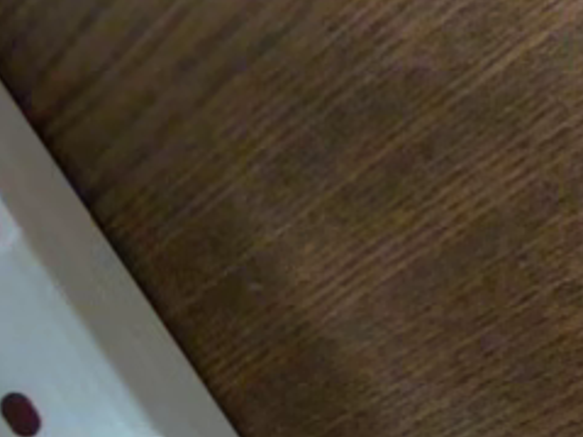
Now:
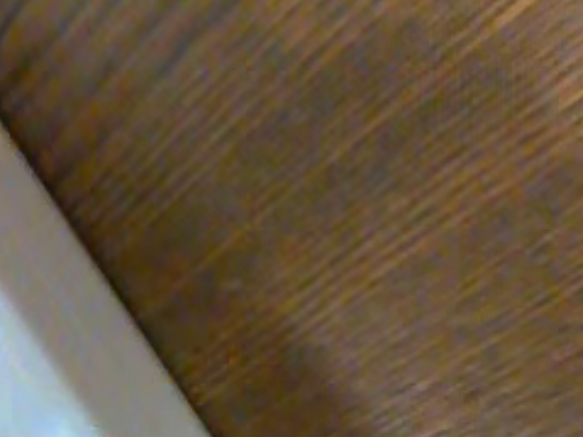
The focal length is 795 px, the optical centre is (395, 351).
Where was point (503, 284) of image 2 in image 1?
[491, 284]
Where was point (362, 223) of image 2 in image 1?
[371, 234]
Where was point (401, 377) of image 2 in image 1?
[403, 365]
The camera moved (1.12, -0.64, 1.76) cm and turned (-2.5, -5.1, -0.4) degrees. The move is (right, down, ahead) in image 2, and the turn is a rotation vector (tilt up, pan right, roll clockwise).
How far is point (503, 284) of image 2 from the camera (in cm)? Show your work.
Match in image 1: (491, 284)
Lens distortion: small
Without the rotation = (491, 284) rotated by (2.5, 5.1, 0.4) degrees = (565, 249)
Parallax in x = 565 - 503 = 62 px
Pixels from centre = 565 - 395 = 170 px
Depth = (focal length × move right - pixels from centre × move ahead) / parallax = (795 × 1.12 - 170 × 1.76) / 62 = (890.4 - 299.2) / 62 = 591.2 / 62 = 9.5 cm
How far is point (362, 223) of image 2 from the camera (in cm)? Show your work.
Match in image 1: (371, 234)
Lens distortion: small
Without the rotation = (371, 234) rotated by (2.5, 5.1, 0.4) degrees = (443, 198)
Parallax in x = 443 - 362 = 81 px
Pixels from centre = 443 - 395 = 48 px
Depth = (focal length × move right - pixels from centre × move ahead) / parallax = (795 × 1.12 - 48 × 1.76) / 81 = (890.4 - 84.48) / 81 = 805.92 / 81 = 9.9 cm
